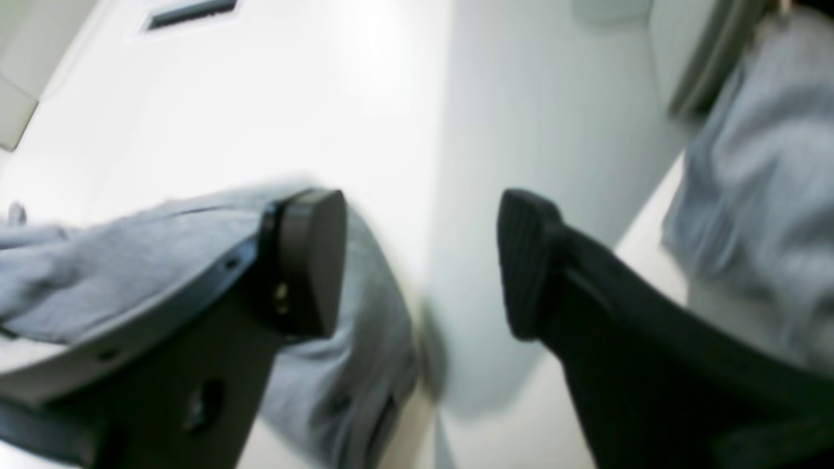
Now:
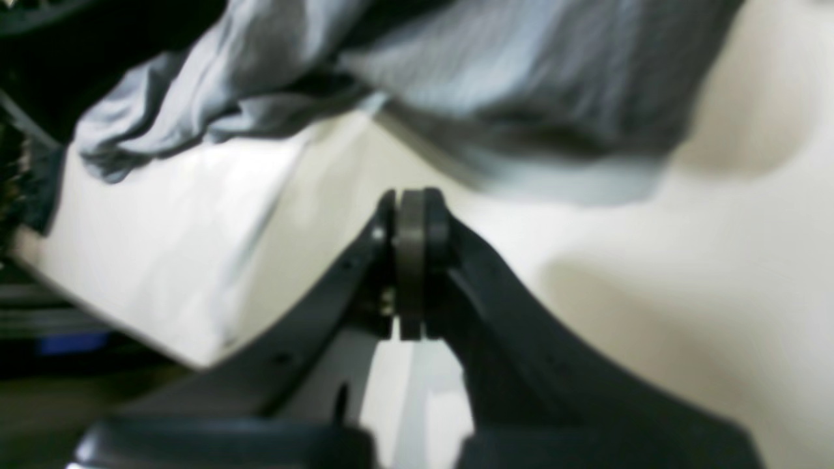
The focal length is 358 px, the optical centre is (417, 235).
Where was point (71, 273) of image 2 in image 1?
out of view
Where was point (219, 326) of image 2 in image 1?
out of view
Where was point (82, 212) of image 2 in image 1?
out of view
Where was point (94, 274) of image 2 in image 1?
out of view
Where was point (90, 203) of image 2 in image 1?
out of view
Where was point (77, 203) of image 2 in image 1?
out of view
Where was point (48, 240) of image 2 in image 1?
out of view
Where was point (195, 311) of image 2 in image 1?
out of view
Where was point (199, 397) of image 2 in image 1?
on the gripper
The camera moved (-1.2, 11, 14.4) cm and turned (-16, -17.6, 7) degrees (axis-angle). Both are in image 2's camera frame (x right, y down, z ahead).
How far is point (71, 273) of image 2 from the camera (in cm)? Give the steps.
In image 1: out of view, so can't triangulate
Depth ≈ 53.8 cm
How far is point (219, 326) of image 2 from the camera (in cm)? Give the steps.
In image 1: out of view, so can't triangulate
Depth ≈ 27.4 cm
